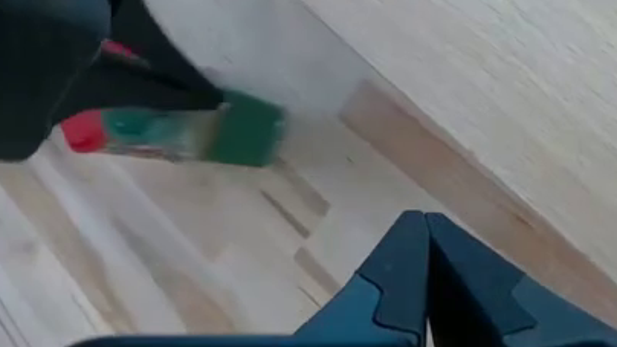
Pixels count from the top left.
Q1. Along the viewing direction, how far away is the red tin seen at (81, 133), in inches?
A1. Approximately 9.8 inches

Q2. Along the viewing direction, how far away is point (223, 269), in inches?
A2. Approximately 13.4 inches

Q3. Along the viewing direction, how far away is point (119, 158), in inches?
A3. Approximately 15.3 inches

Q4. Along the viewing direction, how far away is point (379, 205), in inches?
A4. Approximately 11.7 inches

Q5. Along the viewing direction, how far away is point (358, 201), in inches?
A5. Approximately 11.9 inches

